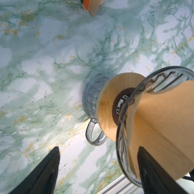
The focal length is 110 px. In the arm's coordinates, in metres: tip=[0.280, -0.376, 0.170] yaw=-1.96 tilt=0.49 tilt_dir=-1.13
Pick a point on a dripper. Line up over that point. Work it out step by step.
Dripper: at (111, 109)
Where the gripper would land: (72, 106)
Gap right in the picture: about 0.039 m
Gap up in the picture: about 0.019 m, ignoring height (the point only appears below the landing spot because of the viewpoint)
Picture right, in the arm's axes = (cos(yaw), sin(yaw)) = (cos(-1.96), sin(-1.96)) = (-0.379, -0.925)
Picture up, in the arm's axes = (-sin(yaw), cos(yaw)) = (0.925, -0.379)
Move = gap right * picture right + gap up * picture up = 0.039 * (-0.379, -0.925) + 0.019 * (0.925, -0.379) = (0.003, -0.043) m
Goal = tip + move = (0.280, -0.376) + (0.003, -0.043) = (0.283, -0.419) m
Distance to move = sqrt(0.003^2 + (-0.043)^2) = 0.043 m
Lined up already (within 0.02 m)? 0.043 >= 0.02, so no
